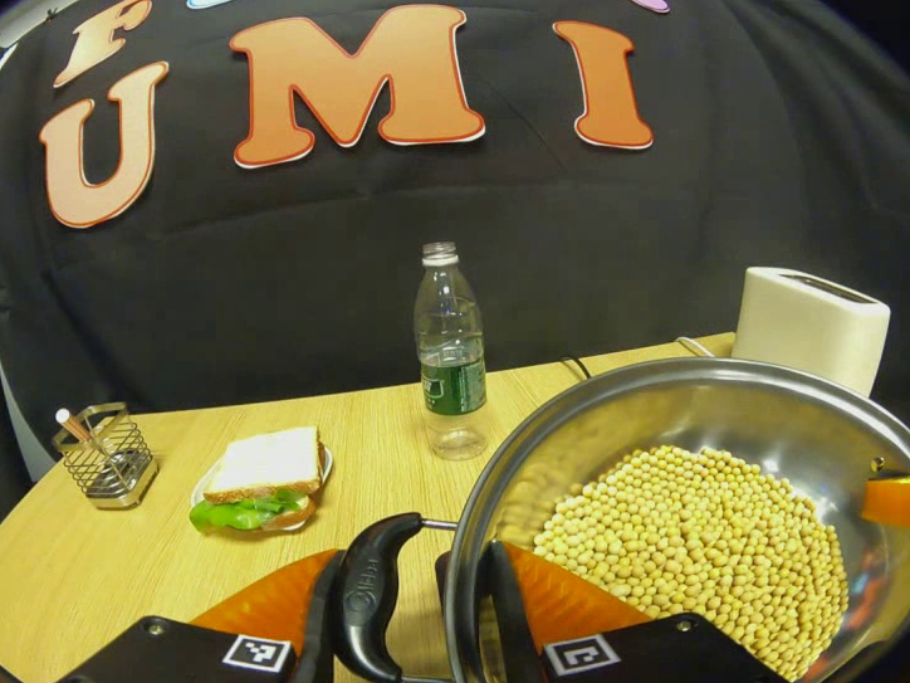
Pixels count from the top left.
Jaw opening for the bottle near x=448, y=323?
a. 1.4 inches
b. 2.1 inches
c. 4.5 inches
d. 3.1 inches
b
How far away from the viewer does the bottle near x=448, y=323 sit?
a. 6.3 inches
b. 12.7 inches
b
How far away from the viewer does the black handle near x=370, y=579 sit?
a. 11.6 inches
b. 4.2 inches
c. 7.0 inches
b
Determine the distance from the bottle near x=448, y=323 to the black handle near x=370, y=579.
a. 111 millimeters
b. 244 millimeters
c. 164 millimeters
b
